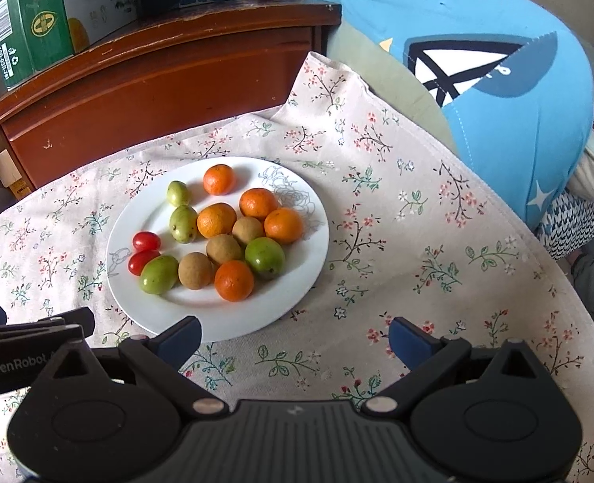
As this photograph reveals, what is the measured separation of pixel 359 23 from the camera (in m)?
0.253

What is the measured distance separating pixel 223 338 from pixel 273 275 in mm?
61

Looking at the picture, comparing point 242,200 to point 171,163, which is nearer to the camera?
point 242,200

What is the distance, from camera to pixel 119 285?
21.5 centimetres

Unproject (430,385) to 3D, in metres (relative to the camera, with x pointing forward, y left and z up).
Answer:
(0.061, -0.033, -0.035)

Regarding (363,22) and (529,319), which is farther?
(363,22)

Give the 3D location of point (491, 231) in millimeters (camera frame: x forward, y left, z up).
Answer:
(188, -147, 8)

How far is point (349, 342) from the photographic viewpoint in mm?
205

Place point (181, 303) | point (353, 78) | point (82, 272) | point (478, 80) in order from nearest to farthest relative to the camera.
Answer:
1. point (478, 80)
2. point (181, 303)
3. point (82, 272)
4. point (353, 78)

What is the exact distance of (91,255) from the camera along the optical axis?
0.251 m

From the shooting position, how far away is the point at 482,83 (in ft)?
0.506

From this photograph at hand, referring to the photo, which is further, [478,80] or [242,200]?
[242,200]

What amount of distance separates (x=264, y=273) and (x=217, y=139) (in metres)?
0.227

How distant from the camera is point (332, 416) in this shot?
0.052 m

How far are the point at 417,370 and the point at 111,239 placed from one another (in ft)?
0.903

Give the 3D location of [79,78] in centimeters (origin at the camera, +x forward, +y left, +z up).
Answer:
(22.6, 24.4, 18.7)

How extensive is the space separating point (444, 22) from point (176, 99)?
309mm

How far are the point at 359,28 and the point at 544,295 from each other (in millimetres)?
316

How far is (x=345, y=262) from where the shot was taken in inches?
9.80

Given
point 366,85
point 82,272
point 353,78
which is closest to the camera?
point 82,272

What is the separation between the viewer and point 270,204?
255 millimetres

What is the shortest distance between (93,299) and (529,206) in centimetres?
37.0

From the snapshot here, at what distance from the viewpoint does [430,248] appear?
239mm
